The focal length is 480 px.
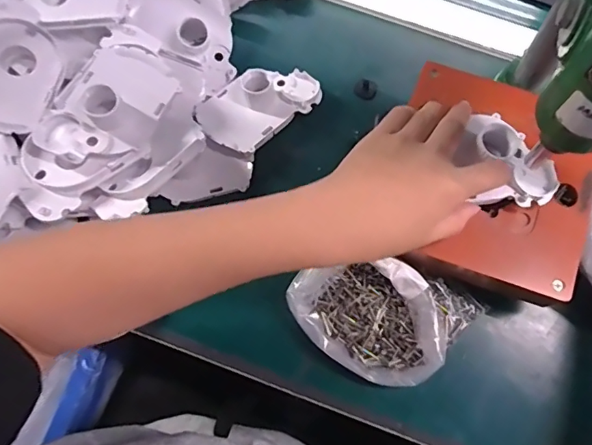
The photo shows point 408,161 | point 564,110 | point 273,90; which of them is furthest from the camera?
point 273,90

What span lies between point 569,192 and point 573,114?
0.143 metres

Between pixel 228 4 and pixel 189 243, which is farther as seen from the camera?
pixel 228 4

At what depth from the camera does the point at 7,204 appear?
1.260 feet

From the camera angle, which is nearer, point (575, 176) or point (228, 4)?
point (575, 176)

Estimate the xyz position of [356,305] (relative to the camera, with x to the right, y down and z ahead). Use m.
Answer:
(0.050, 0.066, 0.381)

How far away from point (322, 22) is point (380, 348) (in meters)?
0.318

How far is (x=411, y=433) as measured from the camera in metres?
0.363

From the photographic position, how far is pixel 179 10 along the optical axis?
0.431 metres

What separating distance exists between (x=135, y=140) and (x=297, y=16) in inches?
8.04

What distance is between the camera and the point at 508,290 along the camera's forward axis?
0.367 metres

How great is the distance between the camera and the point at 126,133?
0.394 metres

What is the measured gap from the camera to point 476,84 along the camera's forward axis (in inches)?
14.14

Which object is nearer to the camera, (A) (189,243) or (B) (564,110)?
(B) (564,110)

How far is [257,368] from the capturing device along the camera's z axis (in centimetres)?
38.8

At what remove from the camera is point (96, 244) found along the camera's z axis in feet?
0.965

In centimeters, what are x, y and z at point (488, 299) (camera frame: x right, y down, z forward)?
(16.2, 6.5, 38.4)

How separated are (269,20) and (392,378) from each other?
350mm

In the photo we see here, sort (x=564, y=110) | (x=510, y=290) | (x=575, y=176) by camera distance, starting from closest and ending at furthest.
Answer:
(x=564, y=110), (x=575, y=176), (x=510, y=290)

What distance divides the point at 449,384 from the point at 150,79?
13.20 inches

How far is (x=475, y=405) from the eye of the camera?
0.366m

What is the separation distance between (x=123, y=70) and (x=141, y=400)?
363 mm

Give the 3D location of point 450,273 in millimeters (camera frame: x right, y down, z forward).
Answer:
(124, 41, 369)
